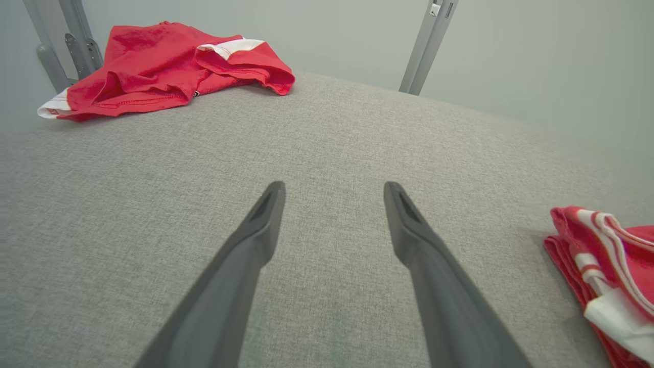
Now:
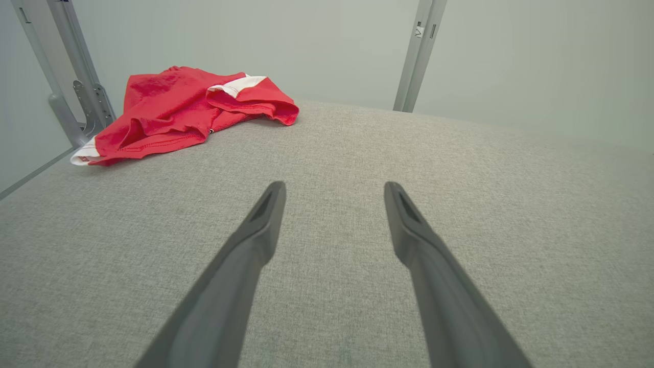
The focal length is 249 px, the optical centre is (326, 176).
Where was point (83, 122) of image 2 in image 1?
[74, 79]
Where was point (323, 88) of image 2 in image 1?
[327, 62]
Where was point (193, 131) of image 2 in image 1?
[176, 92]
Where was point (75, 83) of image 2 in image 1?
[67, 36]
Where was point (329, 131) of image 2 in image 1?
[326, 105]
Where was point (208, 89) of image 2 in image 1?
[198, 47]
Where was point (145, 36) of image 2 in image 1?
out of view
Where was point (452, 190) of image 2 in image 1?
[451, 180]
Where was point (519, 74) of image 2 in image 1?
[535, 66]
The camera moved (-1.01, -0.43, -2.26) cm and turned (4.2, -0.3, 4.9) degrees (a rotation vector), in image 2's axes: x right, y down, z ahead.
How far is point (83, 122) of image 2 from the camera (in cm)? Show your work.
In image 1: (74, 79)
Lens distortion: too large to triangulate
Depth by eye ≈ 76.0 cm
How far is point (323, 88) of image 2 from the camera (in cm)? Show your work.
In image 1: (327, 62)
Lens distortion: small
Without the rotation = (327, 62) rotated by (-4.2, 0.3, -4.9) degrees = (320, 84)
Shift in y = 84 − 88 = -4 px, too small to triangulate
Depth by eye ≈ 77.1 cm
